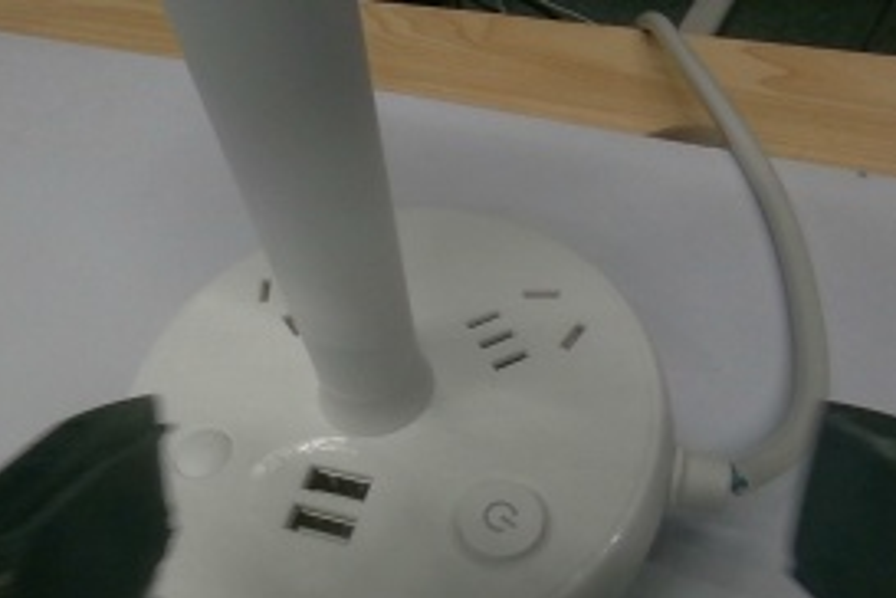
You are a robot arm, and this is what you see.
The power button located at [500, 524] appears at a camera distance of 12.7 cm.
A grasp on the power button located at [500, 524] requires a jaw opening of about 1.5 cm.
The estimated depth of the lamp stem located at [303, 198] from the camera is 10.0 cm.
